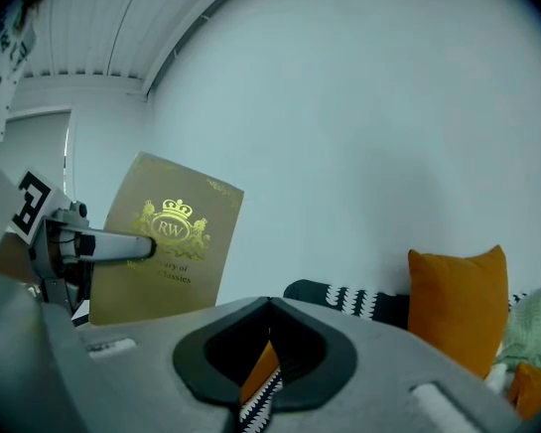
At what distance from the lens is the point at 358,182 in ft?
1.392

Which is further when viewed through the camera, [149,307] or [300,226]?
[300,226]

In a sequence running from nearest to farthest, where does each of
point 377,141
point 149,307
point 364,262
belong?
point 149,307 → point 377,141 → point 364,262

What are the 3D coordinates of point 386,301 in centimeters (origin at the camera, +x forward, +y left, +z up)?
(37.5, -37.8, -27.2)

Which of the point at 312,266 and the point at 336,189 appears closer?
the point at 336,189

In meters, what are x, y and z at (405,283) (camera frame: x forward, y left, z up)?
(0.364, -0.438, -0.213)

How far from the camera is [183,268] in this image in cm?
15.5

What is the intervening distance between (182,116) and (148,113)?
1.199 metres

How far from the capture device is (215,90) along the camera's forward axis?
73.5 cm

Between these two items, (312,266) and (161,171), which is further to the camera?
(312,266)

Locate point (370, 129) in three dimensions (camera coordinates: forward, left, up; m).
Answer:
(0.373, -0.300, 0.265)

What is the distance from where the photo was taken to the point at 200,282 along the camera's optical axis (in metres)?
0.159

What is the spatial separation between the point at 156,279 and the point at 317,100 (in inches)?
25.14

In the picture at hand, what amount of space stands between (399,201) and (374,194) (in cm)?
7.7

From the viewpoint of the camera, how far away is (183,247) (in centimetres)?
15.9

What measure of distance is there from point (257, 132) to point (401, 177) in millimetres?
566

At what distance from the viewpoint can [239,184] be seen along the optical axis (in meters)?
0.722

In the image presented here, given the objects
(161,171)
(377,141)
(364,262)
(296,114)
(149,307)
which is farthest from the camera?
(296,114)

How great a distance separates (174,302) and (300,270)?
1.722 ft

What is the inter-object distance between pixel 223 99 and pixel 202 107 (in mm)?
237

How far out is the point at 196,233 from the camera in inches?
6.56

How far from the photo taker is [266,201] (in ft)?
2.113

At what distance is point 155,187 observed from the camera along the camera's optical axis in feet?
0.514
